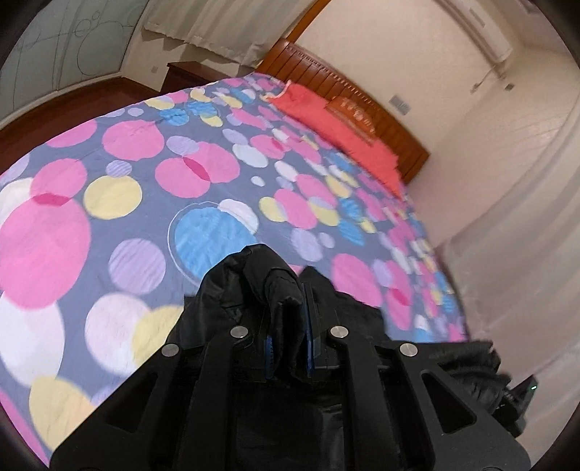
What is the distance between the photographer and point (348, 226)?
62.6 cm

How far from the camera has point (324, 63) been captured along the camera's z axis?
4.027 ft

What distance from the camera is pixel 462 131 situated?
4.003ft

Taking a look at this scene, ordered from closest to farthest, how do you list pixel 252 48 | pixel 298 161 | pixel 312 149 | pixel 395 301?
pixel 395 301 < pixel 298 161 < pixel 312 149 < pixel 252 48

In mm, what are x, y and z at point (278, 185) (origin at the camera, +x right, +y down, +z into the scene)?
(-31, -125, 558)

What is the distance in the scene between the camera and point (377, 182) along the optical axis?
3.771 ft

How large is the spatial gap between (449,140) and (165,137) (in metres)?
1.883

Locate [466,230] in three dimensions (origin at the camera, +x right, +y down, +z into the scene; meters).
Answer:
(0.901, -0.020, 0.885)

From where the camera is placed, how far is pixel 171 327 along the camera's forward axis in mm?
218

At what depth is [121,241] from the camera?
9.29 inches

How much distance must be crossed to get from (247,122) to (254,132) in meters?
0.066

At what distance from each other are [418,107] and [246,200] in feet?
5.473

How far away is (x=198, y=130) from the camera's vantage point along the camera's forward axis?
1.665 feet

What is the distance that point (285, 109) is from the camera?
1067mm

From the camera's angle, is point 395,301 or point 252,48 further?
point 252,48

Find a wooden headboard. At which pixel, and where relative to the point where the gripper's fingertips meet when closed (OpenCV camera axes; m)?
(363,98), offset (0.520, -1.017, 1.205)

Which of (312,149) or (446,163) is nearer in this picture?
(312,149)

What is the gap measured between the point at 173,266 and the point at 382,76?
175.6 centimetres

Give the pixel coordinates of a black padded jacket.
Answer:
(250, 286)
